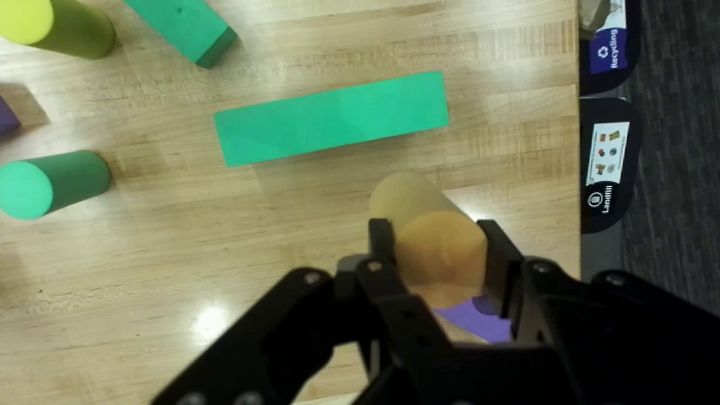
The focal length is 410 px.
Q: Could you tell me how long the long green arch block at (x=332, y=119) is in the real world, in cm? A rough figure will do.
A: About 15 cm.
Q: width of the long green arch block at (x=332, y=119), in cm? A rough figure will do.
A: roughly 4 cm
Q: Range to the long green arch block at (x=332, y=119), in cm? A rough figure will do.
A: About 27 cm.
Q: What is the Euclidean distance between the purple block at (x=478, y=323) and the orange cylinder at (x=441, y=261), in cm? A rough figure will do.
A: Roughly 23 cm.
